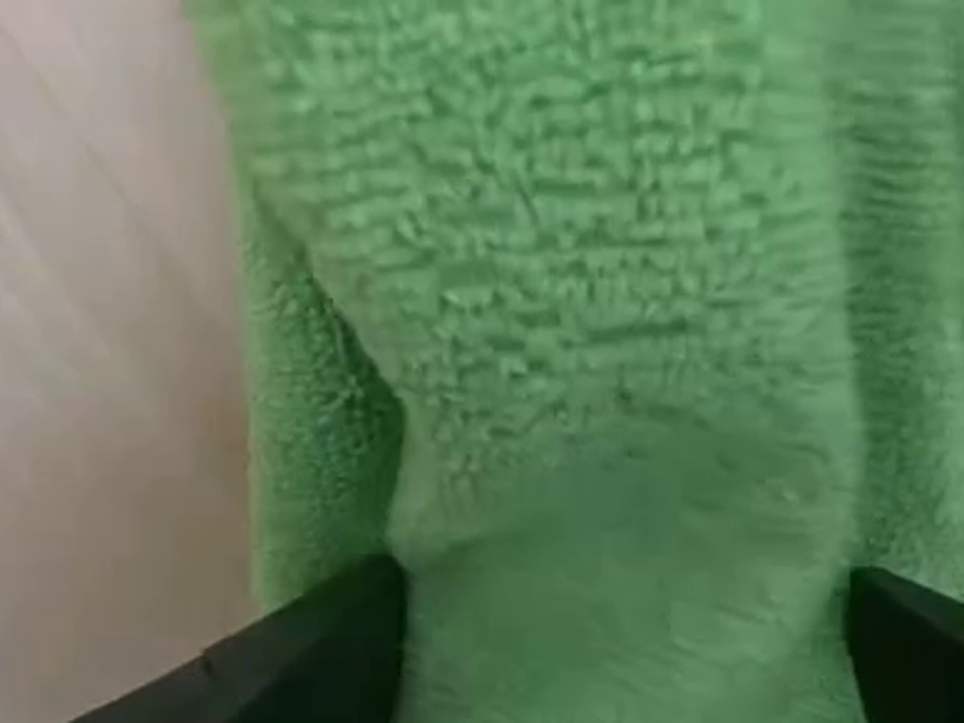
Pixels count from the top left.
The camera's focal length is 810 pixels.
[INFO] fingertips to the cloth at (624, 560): 10 millimetres
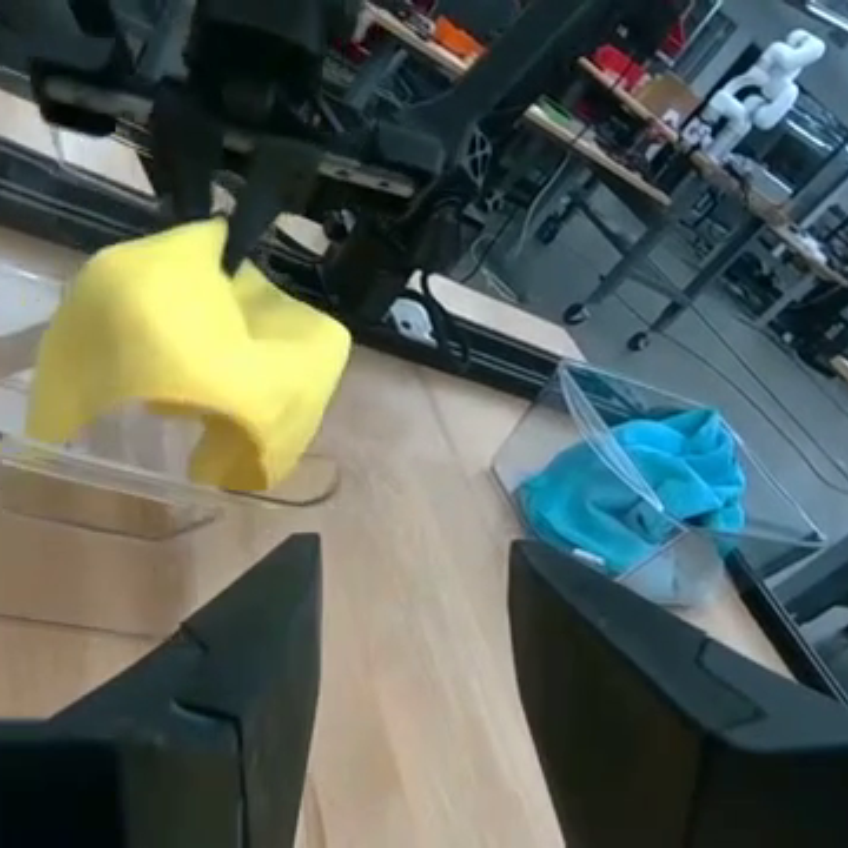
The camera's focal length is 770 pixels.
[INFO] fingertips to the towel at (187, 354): 154 millimetres
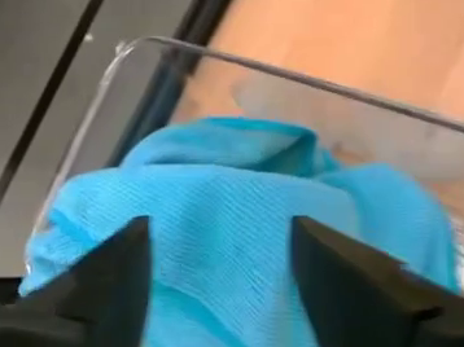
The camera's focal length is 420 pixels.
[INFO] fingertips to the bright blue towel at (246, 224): 23 millimetres
